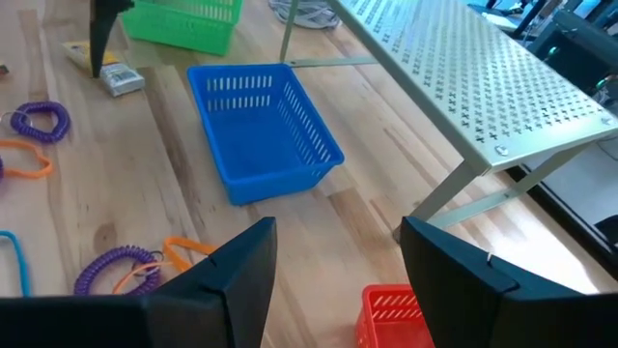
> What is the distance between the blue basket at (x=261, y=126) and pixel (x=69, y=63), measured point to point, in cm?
23.2cm.
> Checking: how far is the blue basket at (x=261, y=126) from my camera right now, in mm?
369mm.
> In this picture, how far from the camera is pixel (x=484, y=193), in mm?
398mm.
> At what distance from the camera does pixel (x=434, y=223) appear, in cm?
34.5cm.
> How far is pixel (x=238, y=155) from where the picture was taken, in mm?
335mm.
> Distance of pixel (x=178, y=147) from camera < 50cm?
Yes.
